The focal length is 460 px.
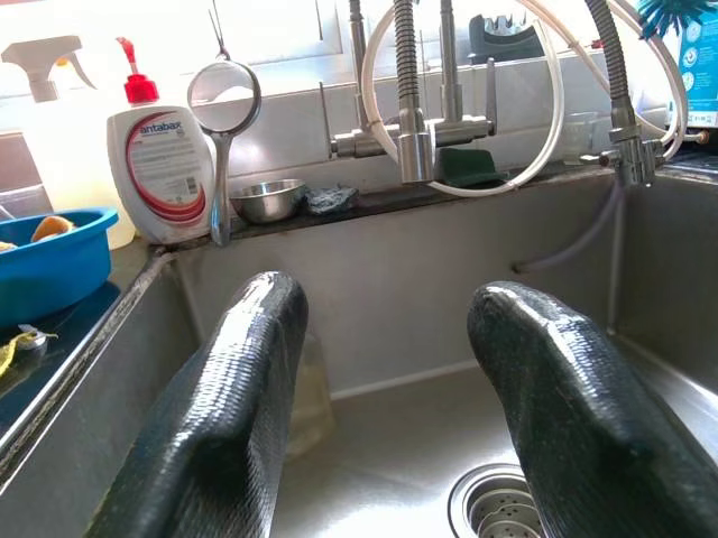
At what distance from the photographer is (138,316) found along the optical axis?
0.353 metres

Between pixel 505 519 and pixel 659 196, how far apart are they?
1.247ft

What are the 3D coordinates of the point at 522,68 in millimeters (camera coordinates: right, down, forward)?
(195, -242, 552)

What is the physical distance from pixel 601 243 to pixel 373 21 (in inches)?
15.27

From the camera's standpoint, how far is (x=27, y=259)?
0.295 meters

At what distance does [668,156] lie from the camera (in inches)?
16.84

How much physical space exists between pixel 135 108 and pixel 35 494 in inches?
14.05

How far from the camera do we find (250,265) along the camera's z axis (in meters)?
0.505

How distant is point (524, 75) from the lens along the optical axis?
554 mm

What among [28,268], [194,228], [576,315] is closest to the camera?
[576,315]

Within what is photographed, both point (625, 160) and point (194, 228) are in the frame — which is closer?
point (625, 160)

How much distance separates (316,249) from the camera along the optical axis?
1.686 feet

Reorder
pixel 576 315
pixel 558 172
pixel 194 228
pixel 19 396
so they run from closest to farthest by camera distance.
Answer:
1. pixel 576 315
2. pixel 19 396
3. pixel 194 228
4. pixel 558 172

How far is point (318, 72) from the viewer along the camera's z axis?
0.588 meters

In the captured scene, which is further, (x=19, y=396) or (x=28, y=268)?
(x=28, y=268)

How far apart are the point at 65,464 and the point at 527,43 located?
24.49 inches

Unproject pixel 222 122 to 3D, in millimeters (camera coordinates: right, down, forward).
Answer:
(-152, -157, 491)

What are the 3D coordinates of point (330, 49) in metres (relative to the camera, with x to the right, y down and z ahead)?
(-0.042, -0.285, 0.593)

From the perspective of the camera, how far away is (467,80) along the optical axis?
0.519 m

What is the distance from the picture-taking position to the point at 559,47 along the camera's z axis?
54.7 centimetres

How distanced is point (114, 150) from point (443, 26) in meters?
0.358

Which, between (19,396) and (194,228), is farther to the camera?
(194,228)

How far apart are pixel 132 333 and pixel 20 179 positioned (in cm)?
27.1
